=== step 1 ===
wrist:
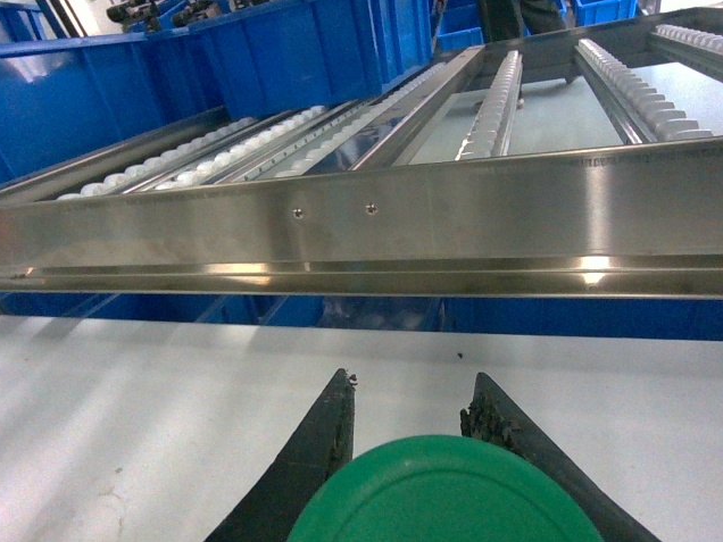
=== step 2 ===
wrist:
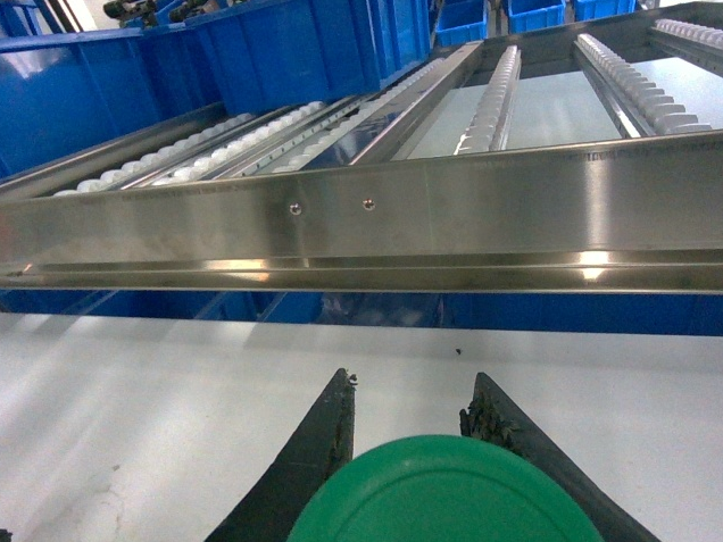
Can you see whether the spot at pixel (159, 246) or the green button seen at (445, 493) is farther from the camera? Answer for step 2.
Probably the spot at pixel (159, 246).
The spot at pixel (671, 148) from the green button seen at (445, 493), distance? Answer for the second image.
approx 24.3 cm
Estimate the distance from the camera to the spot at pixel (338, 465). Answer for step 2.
That's 7.4 cm.
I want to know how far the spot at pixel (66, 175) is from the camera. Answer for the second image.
The spot at pixel (66, 175) sits about 61.3 cm away.
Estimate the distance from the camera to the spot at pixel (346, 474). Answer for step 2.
6.8 cm or so.
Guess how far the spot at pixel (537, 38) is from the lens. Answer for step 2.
About 101.3 cm.
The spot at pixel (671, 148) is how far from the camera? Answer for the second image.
About 23.0 cm.
